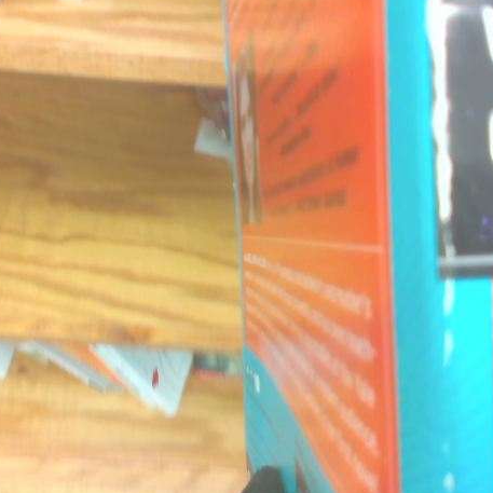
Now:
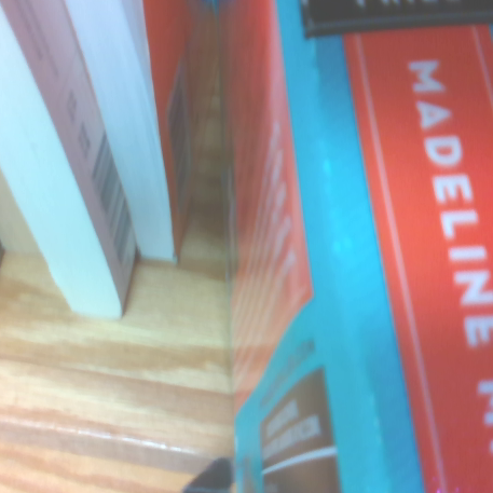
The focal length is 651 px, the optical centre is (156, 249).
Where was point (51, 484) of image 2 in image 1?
[30, 271]
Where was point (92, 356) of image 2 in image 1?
[77, 21]
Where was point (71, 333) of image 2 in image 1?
[63, 12]
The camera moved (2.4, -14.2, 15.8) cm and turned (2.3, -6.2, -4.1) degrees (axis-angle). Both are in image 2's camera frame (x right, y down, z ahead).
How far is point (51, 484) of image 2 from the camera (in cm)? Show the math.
Same point in image 1: (30, 271)
Lens distortion: small
Without the rotation = (30, 271) rotated by (-2.3, 6.2, 4.1) degrees = (99, 290)
Parallax in y = 290 - 484 = -194 px
Pixels from centre = 290 - 249 = 41 px
Depth = (focal length * move down - pixels from centre * move ahead) / parallax = (651 * (-14.2) - 41 * 15.8) / (-194) = (-9244.2 - 647.8) / (-194) = -9892 / (-194) = 51.0 cm
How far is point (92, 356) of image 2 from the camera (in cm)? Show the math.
Same point in image 1: (77, 21)
Lens distortion: small
Without the rotation = (77, 21) rotated by (-2.3, 6.2, 4.1) degrees = (164, 49)
Parallax in y = 49 - 356 = -307 px
Pixels from centre = 49 - 249 = -200 px
Depth = (focal length * move down - pixels from centre * move ahead) / parallax = (651 * (-14.2) - (-200) * 15.8) / (-307) = (-9244.2 - (-3160)) / (-307) = -6084.2 / (-307) = 19.8 cm
